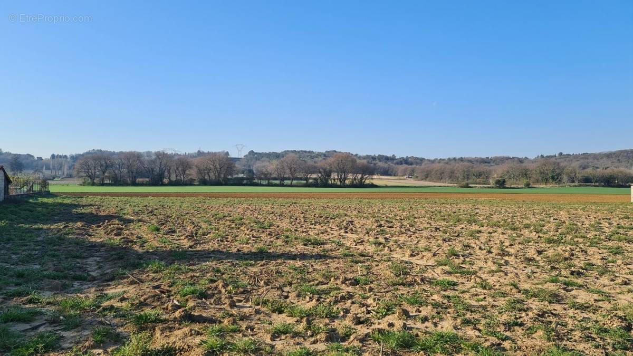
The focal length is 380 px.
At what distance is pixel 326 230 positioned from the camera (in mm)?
20688

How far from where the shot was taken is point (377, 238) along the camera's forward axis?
17766mm

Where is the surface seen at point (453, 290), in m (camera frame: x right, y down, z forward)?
(3.41, 2.80, 9.49)

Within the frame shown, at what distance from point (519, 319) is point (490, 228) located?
1494 cm

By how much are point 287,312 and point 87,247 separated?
431 inches

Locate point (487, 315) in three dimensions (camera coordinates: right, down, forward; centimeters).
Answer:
(339, 273, 759)

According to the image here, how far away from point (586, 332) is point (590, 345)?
25.6 inches

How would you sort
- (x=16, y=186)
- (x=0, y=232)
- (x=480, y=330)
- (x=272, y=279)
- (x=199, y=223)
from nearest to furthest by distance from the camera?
(x=480, y=330) → (x=272, y=279) → (x=0, y=232) → (x=199, y=223) → (x=16, y=186)

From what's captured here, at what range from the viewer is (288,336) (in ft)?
21.5

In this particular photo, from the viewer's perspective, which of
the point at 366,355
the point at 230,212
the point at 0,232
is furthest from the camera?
the point at 230,212

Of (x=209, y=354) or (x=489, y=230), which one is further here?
(x=489, y=230)

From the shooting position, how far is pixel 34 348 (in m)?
5.77

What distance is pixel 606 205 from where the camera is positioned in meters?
40.1

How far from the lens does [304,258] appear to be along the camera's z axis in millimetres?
13391

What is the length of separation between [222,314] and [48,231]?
1601 cm

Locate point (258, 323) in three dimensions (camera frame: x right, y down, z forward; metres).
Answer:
(-1.08, 2.72, 7.14)

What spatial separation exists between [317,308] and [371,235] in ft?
36.8

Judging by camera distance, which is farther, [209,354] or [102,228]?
[102,228]

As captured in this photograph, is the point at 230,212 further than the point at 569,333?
Yes

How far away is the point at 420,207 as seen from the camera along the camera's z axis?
3722cm

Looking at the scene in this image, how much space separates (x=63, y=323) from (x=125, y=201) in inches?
1679

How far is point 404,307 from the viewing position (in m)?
8.12

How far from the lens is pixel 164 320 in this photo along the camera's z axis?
7.12 m
